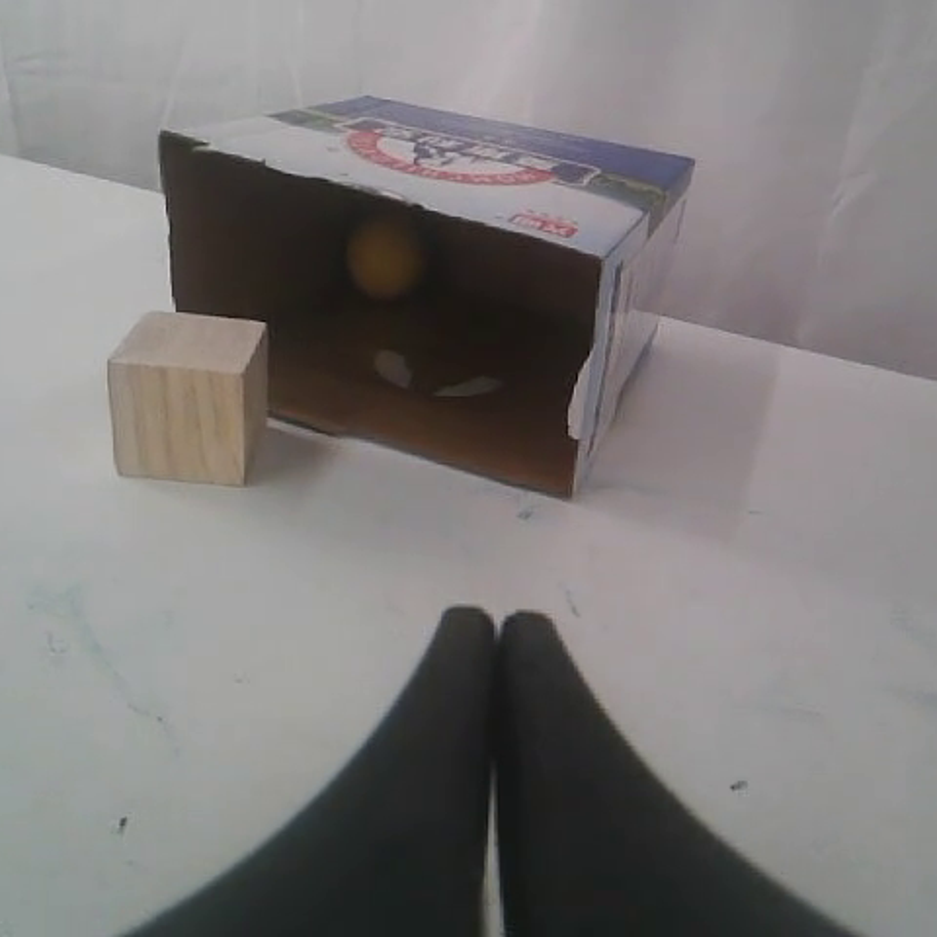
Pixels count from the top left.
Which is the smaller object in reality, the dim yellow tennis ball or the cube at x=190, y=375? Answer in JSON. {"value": "dim yellow tennis ball"}
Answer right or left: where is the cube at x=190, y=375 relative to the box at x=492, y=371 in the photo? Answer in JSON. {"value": "left"}
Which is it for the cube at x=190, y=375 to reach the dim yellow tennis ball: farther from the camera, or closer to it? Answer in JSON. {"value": "farther"}
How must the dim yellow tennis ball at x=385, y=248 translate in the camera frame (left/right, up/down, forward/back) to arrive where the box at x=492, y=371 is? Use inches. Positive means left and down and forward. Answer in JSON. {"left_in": -2.8, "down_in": 3.3, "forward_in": -1.6}
